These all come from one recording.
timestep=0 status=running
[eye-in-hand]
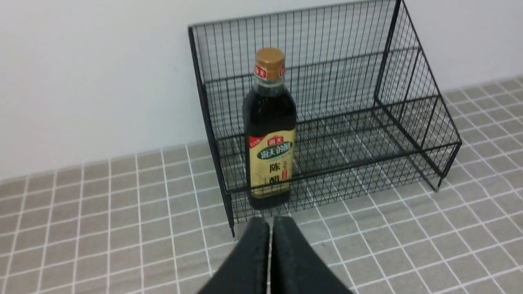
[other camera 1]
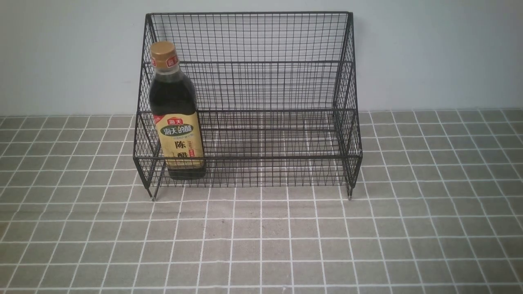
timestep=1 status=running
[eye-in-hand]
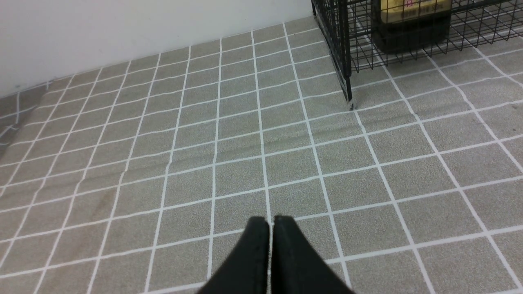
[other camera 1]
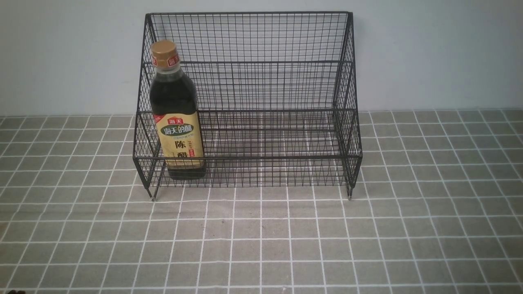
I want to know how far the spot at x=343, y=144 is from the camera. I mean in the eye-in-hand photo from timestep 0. I'd estimate 72.1 cm.
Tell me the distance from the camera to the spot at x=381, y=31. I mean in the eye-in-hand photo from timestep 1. Its depth is about 35.1 cm.
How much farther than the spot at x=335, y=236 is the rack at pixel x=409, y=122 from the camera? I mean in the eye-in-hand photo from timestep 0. Roughly 18.1 cm.
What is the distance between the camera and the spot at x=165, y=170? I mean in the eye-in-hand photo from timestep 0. Maybe 68.2 cm.
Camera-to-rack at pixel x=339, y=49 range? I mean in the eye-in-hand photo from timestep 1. Looks like 35.0 cm.
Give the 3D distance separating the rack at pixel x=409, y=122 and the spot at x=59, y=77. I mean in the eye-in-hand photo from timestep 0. Approximately 64.3 cm.
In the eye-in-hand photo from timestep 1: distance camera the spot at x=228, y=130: Around 39.1 cm.
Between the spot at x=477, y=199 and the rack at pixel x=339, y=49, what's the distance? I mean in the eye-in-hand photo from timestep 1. Roughly 17.6 cm.
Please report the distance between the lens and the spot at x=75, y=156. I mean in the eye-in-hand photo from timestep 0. 67.9 cm, roughly.
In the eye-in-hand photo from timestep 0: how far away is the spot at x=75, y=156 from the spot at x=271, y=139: Just about 41.1 cm.
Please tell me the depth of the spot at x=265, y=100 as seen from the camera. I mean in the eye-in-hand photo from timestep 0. Depth: 44.0 cm.
